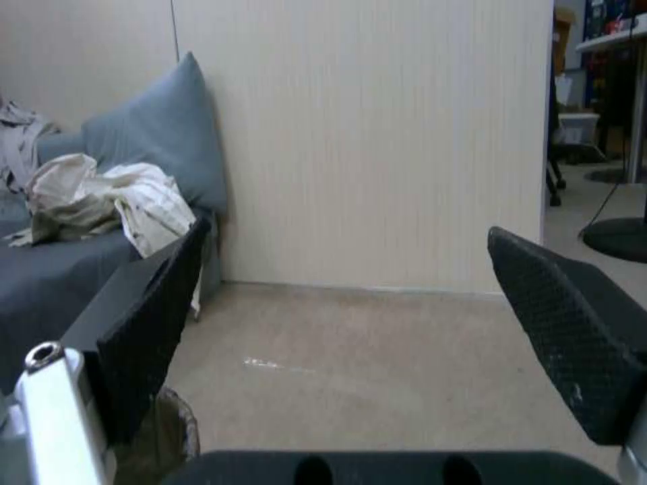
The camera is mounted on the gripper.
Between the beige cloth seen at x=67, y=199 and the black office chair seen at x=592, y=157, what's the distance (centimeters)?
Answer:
356.0 centimeters
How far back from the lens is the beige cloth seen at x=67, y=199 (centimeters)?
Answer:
121.6 centimeters
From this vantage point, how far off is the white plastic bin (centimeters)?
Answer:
286.2 centimeters
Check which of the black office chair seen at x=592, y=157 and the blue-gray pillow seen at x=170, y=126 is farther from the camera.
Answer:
the black office chair
